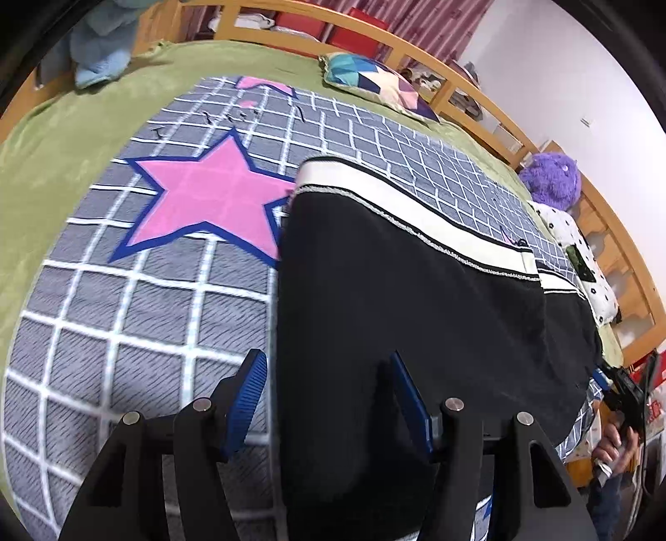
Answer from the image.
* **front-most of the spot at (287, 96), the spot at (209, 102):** the spot at (209, 102)
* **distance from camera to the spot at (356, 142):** 31 cm
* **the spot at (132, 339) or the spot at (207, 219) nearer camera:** the spot at (132, 339)
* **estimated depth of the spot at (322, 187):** 17 cm
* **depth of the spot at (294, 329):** 12 cm
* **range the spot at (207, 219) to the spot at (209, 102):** 23 cm
